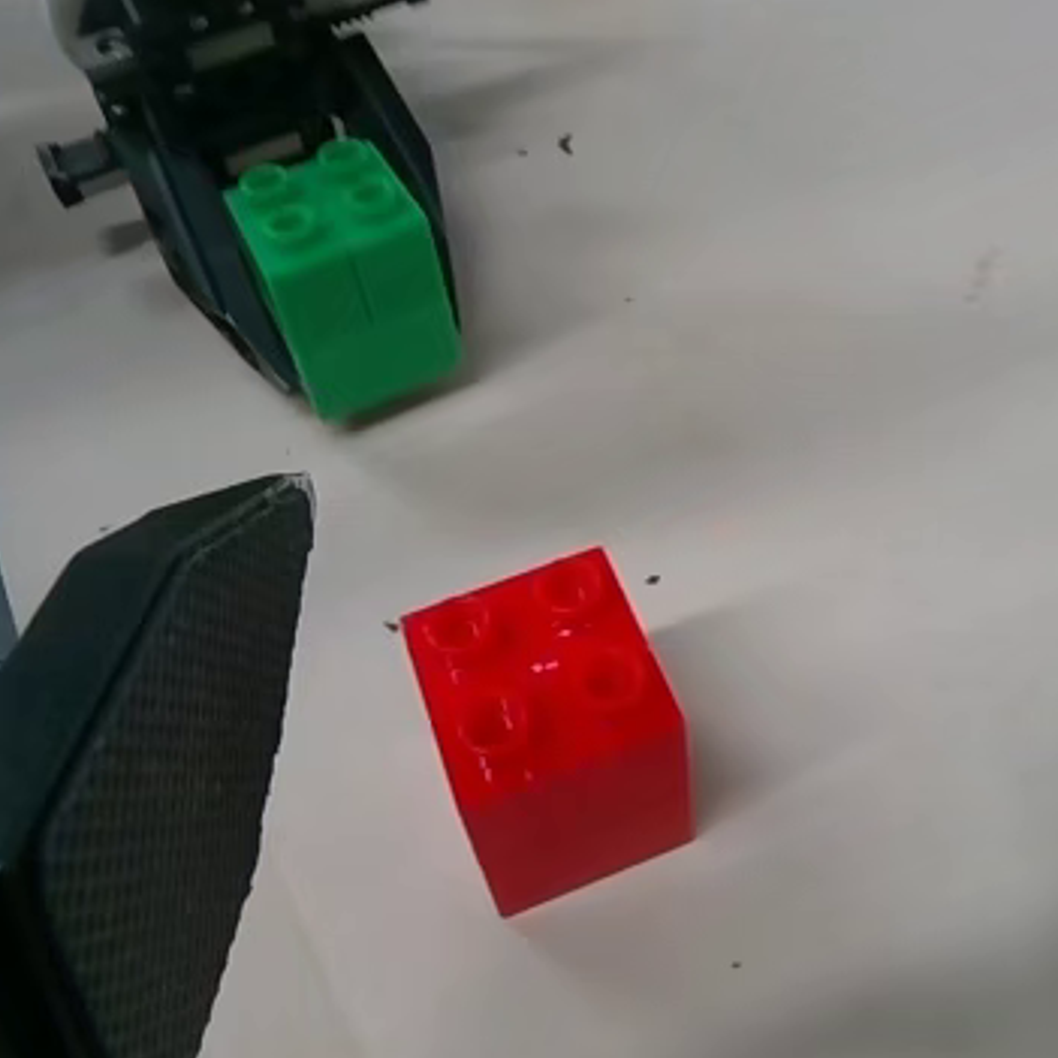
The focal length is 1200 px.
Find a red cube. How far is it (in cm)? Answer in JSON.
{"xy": [556, 721], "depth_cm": 14.8}
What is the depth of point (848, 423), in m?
0.222
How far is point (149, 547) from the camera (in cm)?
7.7
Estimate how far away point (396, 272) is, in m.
0.213
